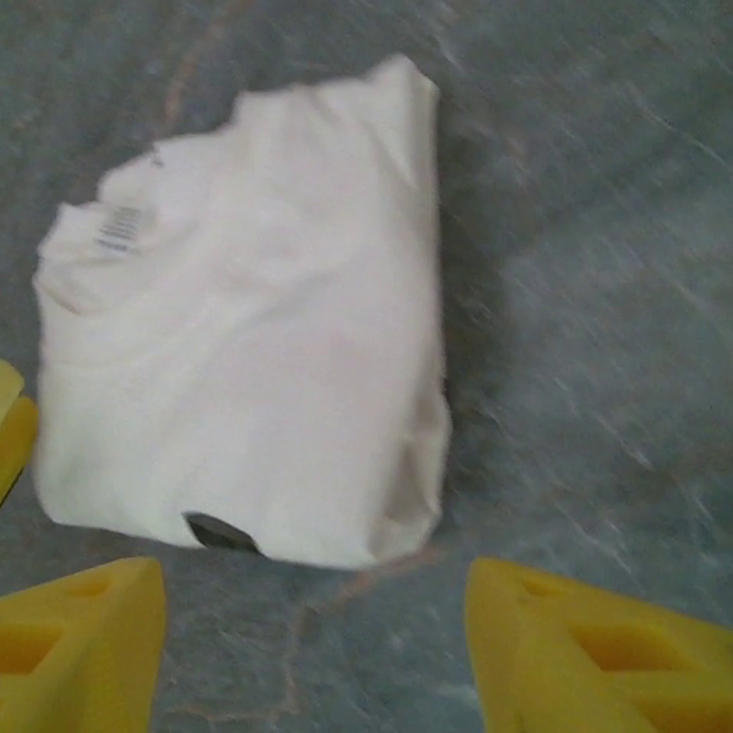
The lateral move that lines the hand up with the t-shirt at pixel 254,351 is 2.1 centimetres left.
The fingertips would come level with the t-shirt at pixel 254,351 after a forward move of 12.1 centimetres.
